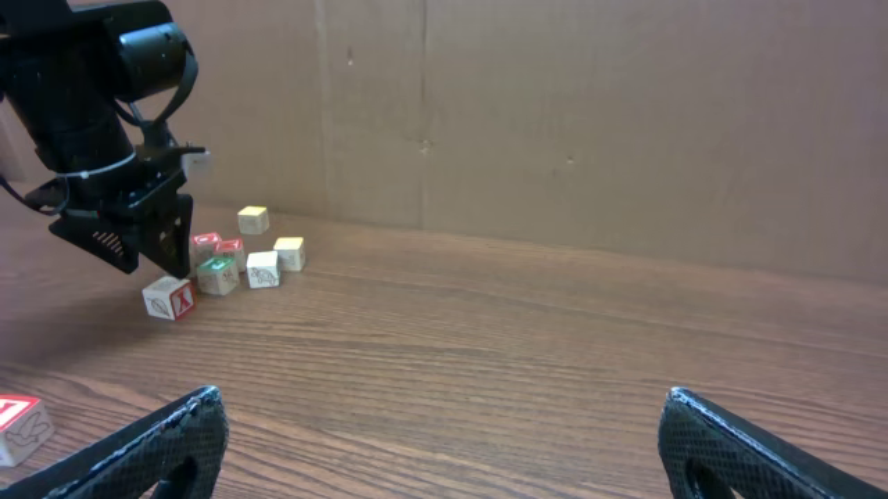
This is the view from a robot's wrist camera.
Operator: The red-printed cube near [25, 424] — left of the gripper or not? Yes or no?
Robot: Yes.
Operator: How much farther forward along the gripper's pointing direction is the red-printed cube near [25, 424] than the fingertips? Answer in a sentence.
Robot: For the fingertips to be even with the red-printed cube near [25, 424], the arm must advance 6 in.
